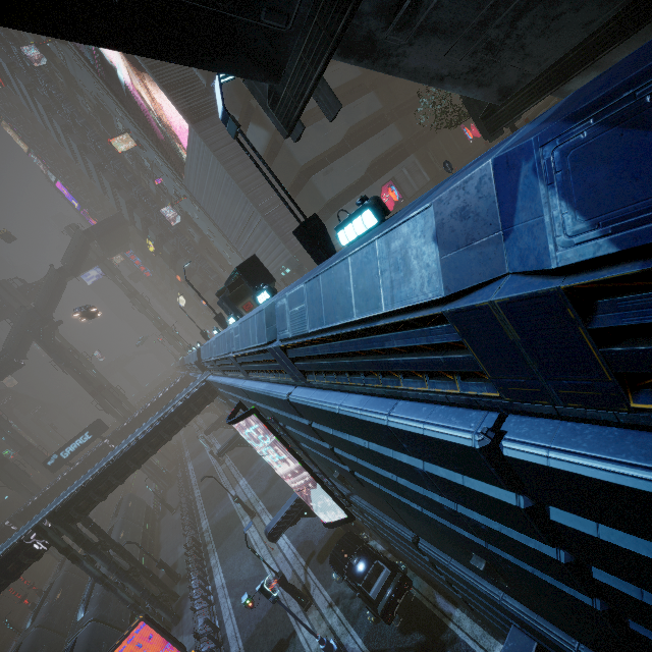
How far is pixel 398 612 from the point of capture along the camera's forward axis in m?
13.1

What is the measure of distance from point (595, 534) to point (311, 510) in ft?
56.6

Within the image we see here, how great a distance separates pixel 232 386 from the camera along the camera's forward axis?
51.4ft

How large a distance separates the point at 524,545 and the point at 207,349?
61.2ft

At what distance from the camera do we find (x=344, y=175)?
2489 centimetres

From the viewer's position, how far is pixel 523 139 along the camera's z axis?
250cm

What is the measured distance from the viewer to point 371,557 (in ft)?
49.2

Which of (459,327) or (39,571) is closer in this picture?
(459,327)

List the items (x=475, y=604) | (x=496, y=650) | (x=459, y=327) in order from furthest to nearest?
1. (x=496, y=650)
2. (x=475, y=604)
3. (x=459, y=327)

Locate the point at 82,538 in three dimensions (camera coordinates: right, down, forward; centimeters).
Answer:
(-1603, 1396, 2142)

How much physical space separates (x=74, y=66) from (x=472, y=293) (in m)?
51.4

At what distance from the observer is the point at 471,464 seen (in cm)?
370

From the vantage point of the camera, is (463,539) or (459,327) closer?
(459,327)

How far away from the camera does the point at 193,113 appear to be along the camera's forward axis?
24359 mm

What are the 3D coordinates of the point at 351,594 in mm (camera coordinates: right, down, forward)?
(1310, 13535, 16438)

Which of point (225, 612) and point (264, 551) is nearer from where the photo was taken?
point (225, 612)

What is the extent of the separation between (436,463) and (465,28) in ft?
28.6

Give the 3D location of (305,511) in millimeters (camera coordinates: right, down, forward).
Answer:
(-1129, 10052, 17625)

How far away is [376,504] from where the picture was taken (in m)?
11.1

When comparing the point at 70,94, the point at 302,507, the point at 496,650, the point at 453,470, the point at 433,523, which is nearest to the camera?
the point at 453,470

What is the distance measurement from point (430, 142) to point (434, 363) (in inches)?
1295

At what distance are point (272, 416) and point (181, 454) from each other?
58305mm

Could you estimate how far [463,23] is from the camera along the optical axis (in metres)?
6.84
